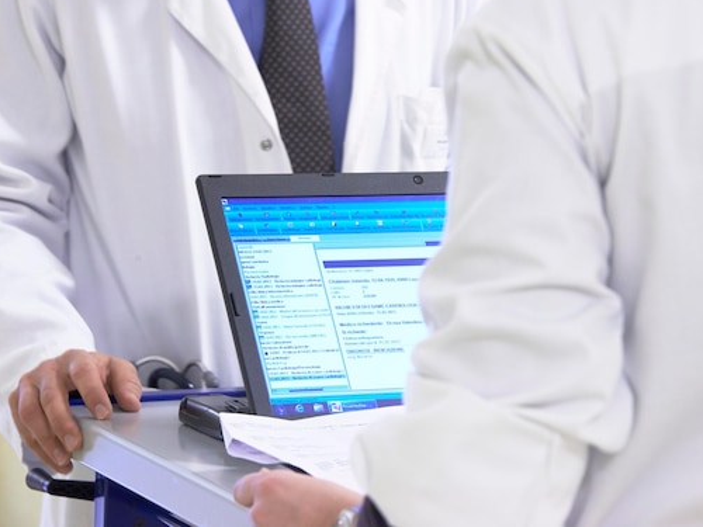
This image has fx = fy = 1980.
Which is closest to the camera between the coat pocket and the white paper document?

Weighing the coat pocket against the white paper document for camera distance, the nearer is the white paper document.

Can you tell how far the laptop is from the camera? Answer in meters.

Looking through the camera, the laptop is about 1.90 m away.

